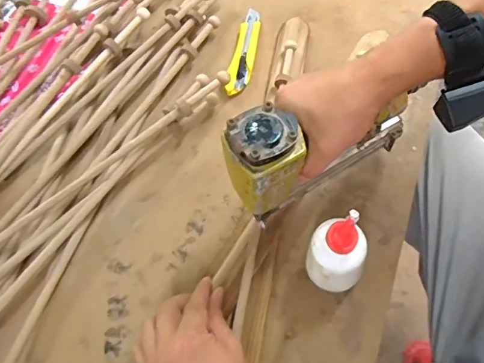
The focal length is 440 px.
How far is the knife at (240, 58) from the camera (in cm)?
65.6
